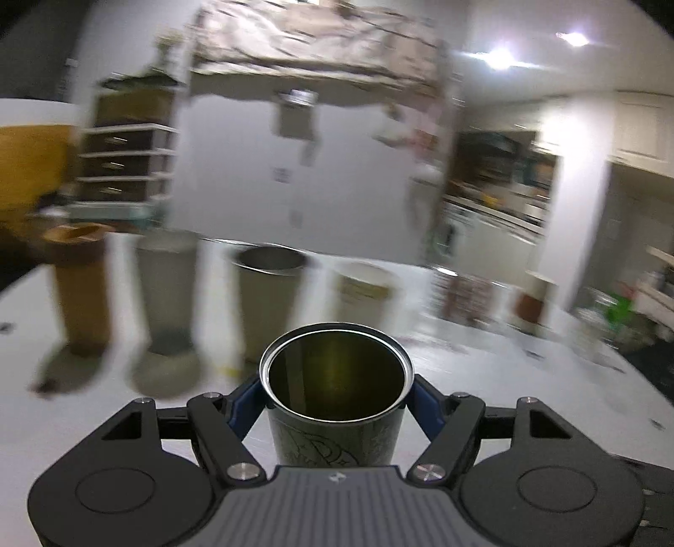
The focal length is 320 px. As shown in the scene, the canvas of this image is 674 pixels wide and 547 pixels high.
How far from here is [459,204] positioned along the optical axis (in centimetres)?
286.3

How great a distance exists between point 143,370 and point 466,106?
3651 mm

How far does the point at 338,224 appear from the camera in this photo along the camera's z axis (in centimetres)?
125.6

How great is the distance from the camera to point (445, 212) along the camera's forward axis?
3.10 metres

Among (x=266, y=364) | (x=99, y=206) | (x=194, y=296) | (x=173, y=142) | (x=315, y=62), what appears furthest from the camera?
(x=173, y=142)

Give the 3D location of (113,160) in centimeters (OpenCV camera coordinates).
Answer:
(-77.2, -50.5, 79.4)

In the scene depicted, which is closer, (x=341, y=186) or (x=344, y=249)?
(x=341, y=186)

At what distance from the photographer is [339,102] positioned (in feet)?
3.37

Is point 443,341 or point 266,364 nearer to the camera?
point 266,364

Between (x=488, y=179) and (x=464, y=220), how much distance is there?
0.78 m

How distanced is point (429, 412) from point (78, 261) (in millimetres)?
290

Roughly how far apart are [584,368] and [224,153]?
129.2 cm

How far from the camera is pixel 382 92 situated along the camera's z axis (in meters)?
1.02

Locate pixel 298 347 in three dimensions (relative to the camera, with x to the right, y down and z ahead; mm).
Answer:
(-17, 18, 141)

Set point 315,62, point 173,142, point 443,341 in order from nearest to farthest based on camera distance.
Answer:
1. point 443,341
2. point 315,62
3. point 173,142

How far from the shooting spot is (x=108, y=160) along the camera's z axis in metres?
0.79

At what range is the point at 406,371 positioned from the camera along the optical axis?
126 millimetres

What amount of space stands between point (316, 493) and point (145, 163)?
3.746ft

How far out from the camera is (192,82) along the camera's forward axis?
0.90m

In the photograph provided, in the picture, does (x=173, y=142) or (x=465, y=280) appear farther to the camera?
(x=173, y=142)

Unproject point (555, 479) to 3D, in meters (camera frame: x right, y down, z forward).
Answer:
(0.047, 0.037, 0.047)

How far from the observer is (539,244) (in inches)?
71.24

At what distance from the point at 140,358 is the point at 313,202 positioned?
1.06 meters
